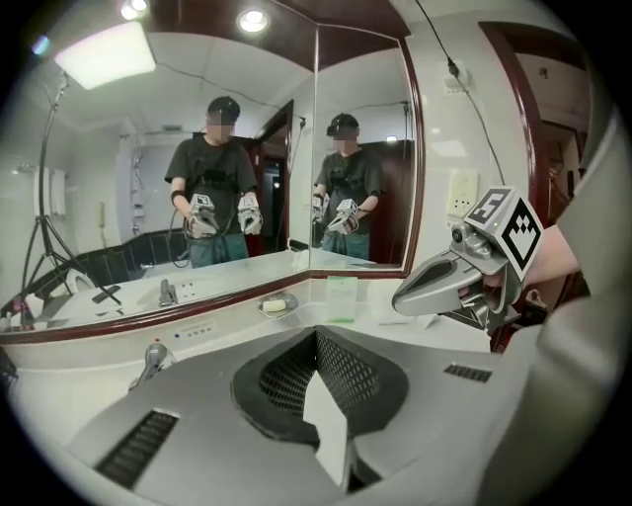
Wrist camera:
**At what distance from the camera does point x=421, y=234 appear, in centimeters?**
46.2 centimeters.

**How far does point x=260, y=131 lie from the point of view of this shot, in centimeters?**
124.1 centimeters.

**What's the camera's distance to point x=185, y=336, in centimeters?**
27.3 centimeters.

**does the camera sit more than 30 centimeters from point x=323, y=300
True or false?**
True.

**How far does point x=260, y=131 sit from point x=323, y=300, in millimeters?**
1686 millimeters.

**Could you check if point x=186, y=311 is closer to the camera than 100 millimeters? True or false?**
False.

